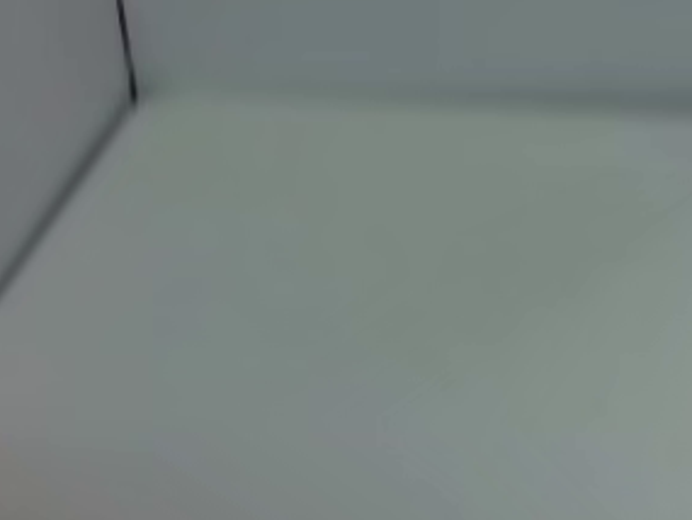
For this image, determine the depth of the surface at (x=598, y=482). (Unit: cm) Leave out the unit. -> 59.0
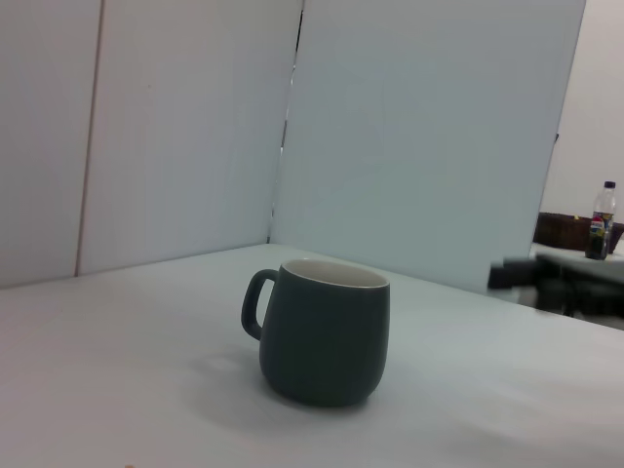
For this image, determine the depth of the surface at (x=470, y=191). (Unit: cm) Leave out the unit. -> 85.7
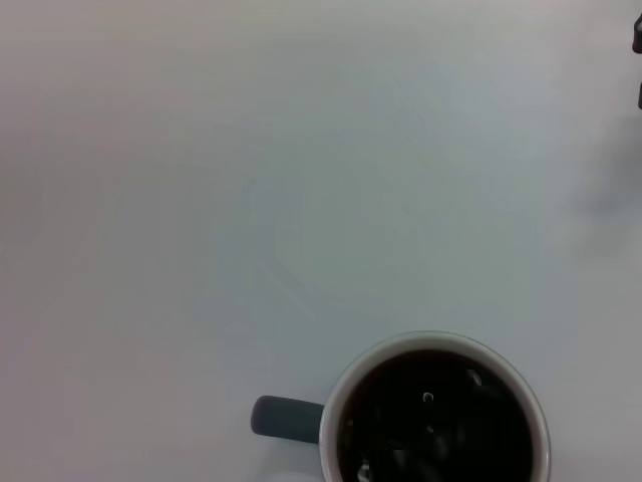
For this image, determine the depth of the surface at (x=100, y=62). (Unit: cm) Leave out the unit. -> 41.7
